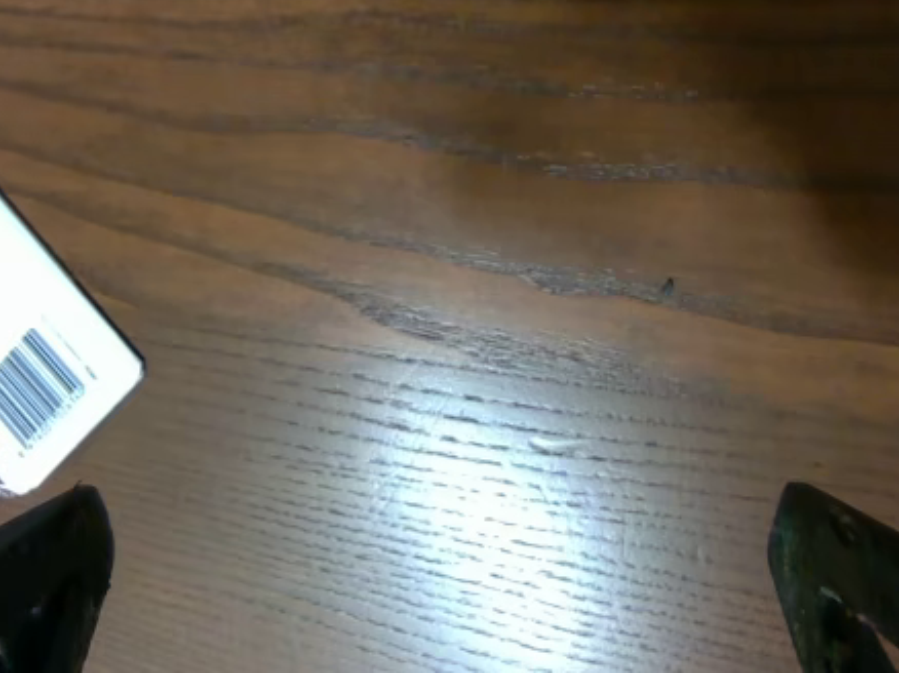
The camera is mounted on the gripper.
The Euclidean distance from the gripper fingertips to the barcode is 0.160 m.
